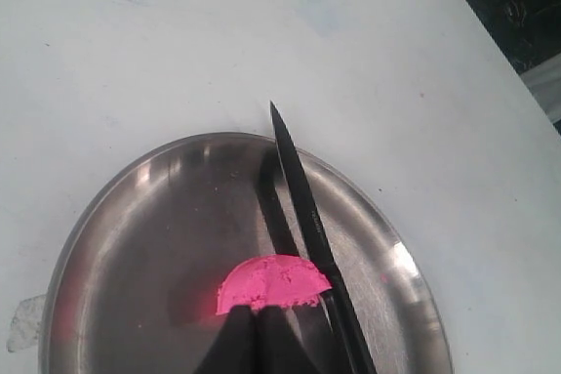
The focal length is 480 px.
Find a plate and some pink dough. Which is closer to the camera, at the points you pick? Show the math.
Plate: pixel (200, 205), depth ≈ 28.6 cm
Pink dough: pixel (269, 280), depth ≈ 25.8 cm
Compare the depths: 25.8 < 28.6
Answer: pink dough
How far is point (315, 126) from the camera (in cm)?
37.6
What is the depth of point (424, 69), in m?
0.513
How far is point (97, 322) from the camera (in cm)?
22.7
